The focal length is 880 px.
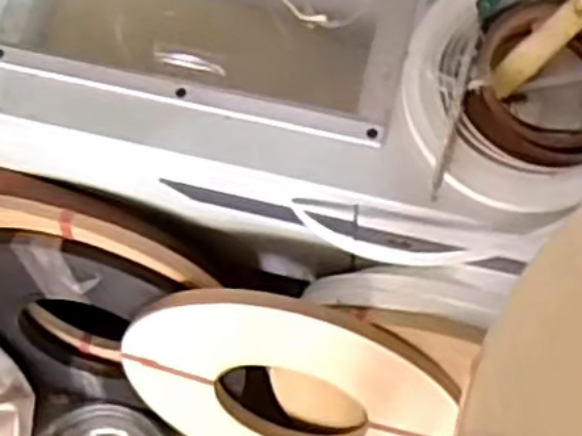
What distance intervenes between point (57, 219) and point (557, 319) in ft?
2.228

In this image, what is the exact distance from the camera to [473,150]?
2.499 feet

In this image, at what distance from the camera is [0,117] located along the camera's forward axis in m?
0.829

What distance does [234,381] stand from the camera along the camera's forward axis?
1.133 m

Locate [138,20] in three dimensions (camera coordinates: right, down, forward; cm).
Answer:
(-14.2, -18.5, 82.1)

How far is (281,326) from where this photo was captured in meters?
1.062

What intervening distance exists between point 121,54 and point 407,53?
10.20 inches

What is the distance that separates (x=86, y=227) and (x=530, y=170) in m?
0.485

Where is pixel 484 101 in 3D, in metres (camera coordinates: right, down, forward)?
(0.168, -0.101, 0.762)

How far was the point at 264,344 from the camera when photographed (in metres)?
1.078

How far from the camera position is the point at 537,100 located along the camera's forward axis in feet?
2.585

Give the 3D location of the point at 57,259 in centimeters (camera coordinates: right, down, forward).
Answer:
(-26.5, 4.7, 100.4)

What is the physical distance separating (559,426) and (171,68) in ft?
1.694

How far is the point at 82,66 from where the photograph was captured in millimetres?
815

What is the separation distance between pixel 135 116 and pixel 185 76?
0.060 metres

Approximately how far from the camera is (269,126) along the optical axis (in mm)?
806

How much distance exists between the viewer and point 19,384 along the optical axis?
123.1cm

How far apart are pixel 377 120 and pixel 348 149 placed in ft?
0.120
